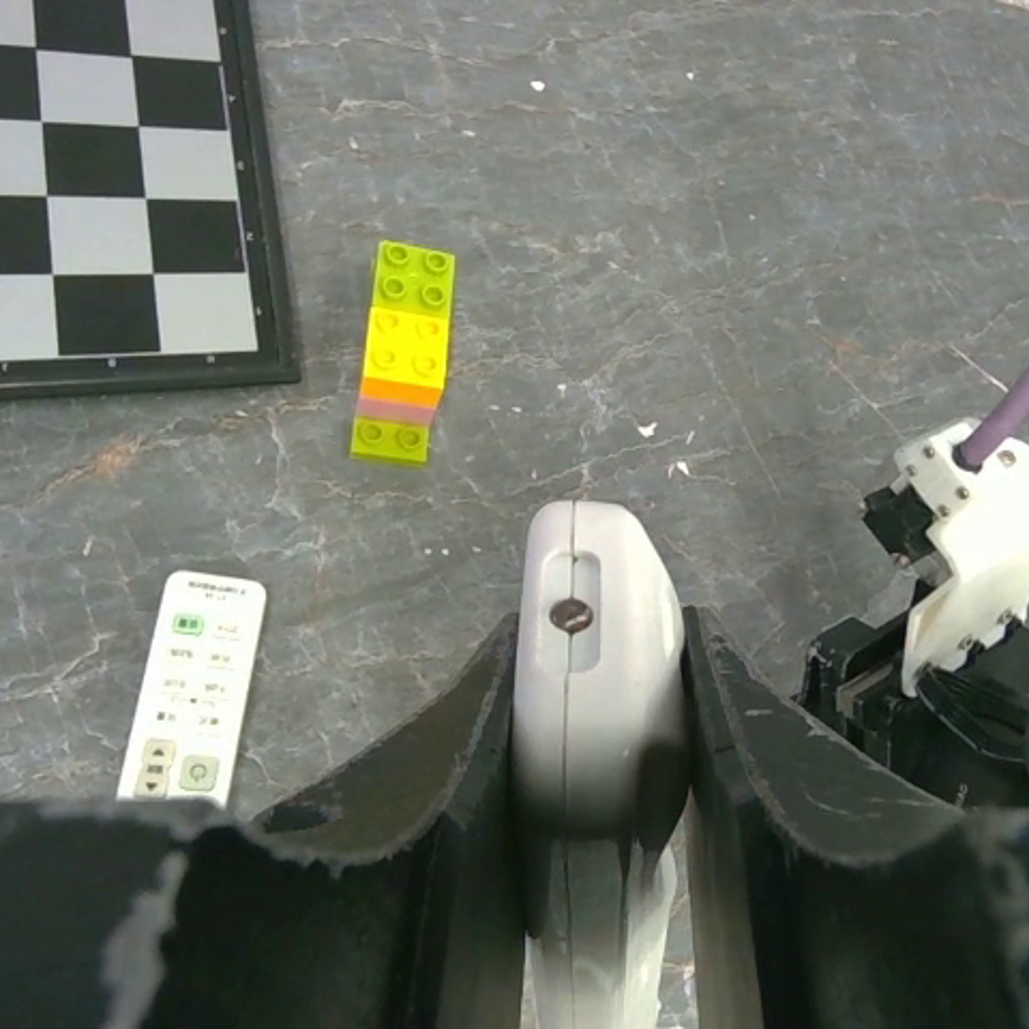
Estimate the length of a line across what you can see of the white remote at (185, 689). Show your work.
True size ≈ 3.5 cm
Opposite edges: (142, 680), (245, 702)
Apparent size = √((245 − 142)² + (702 − 680)²) = 105 px
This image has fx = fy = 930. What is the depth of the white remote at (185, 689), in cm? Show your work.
Depth = focal length × true size / apparent size = 930 × 3.5 / 105 = 31.0 cm
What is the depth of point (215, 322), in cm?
37.3
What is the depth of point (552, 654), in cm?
11.0
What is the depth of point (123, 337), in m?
0.358
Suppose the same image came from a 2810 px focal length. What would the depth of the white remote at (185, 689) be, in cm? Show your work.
Depth = focal length × true size / apparent size = 2810 × 3.5 / 105 = 93.7 cm
